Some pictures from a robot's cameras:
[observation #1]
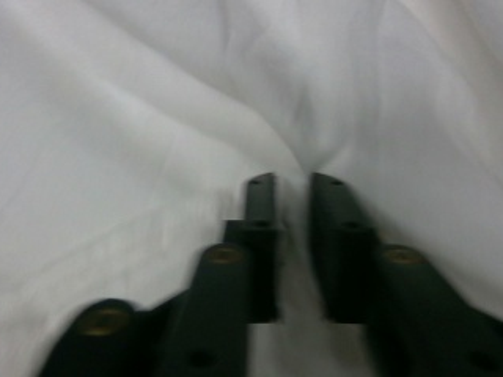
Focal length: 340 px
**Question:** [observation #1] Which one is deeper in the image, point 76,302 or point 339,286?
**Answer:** Of point 339,286 and point 76,302, the more remote from the camera is point 76,302.

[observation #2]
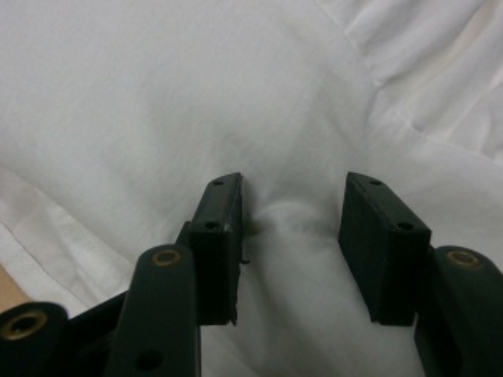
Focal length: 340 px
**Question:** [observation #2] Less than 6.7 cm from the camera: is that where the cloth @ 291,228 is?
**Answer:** no

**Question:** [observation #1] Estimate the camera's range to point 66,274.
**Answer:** The estimated depth of point 66,274 from the camera is 11.4 cm.

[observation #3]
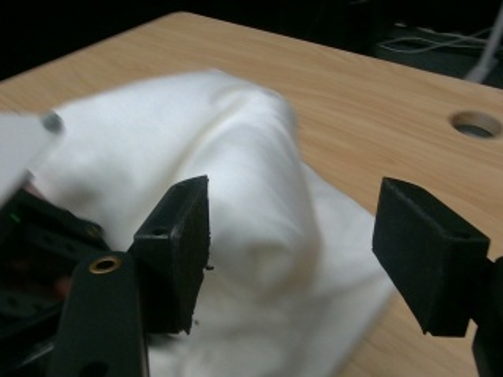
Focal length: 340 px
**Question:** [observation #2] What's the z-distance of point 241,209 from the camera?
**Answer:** Looking through the camera, point 241,209 is about 12.2 cm away.

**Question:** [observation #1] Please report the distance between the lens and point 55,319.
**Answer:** Point 55,319 appears at a camera distance of 10.4 cm.

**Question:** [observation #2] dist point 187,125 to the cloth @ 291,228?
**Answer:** The 3D distance between point 187,125 and the cloth @ 291,228 comes to 5.9 cm.

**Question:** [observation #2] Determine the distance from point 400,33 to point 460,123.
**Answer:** Between point 400,33 and point 460,123, the distance is 4.2 cm.

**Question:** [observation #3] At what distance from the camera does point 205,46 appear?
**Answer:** From where the picture was taken, point 205,46 is about 52.5 cm away.

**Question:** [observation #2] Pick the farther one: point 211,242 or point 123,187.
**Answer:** Of point 211,242 and point 123,187, the more remote from the camera is point 123,187.

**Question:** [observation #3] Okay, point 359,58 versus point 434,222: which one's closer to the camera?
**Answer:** Between point 434,222 and point 359,58, the nearer to the camera turns out to be point 434,222.

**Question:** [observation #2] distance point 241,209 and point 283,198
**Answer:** The 3D distance between point 241,209 and point 283,198 comes to 2.0 cm.

